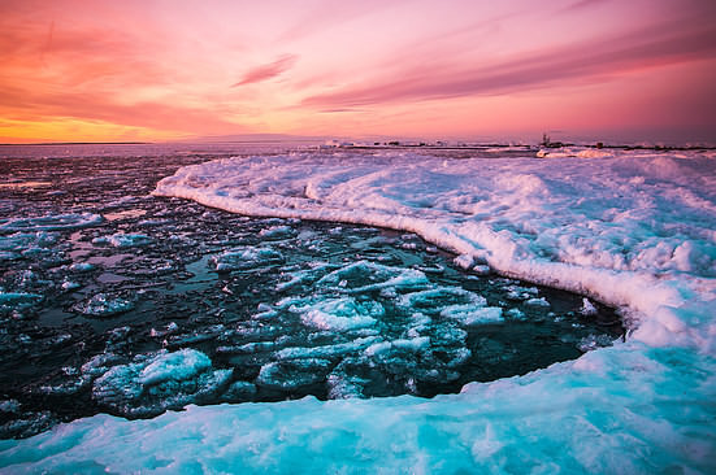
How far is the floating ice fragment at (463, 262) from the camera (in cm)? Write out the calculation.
Endpoints: (453, 260), (477, 260)
Actual span ~ 40.6 cm
Span in pixels = 477 - 453 = 24 px
Focal length ~ 350 px
Depth = focal length * actual span / span in pixels = 350 * 40.6 / 24 = 592.1 cm
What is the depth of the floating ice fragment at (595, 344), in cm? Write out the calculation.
Endpoints: (577, 348), (612, 338)
Actual span ~ 38.0 cm
Span in pixels = sqrt((612 - 577)**2 + (348 - 338)**2) = 36 px
Depth = focal length * actual span / span in pixels = 350 * 38.0 / 36 = 369.4 cm
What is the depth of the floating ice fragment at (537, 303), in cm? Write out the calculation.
Endpoints: (524, 303), (548, 302)
Actual span ~ 30.8 cm
Span in pixels = sqrt((548 - 524)**2 + (303 - 302)**2) = 24 px
Depth = focal length * actual span / span in pixels = 350 * 30.8 / 24 = 449.2 cm
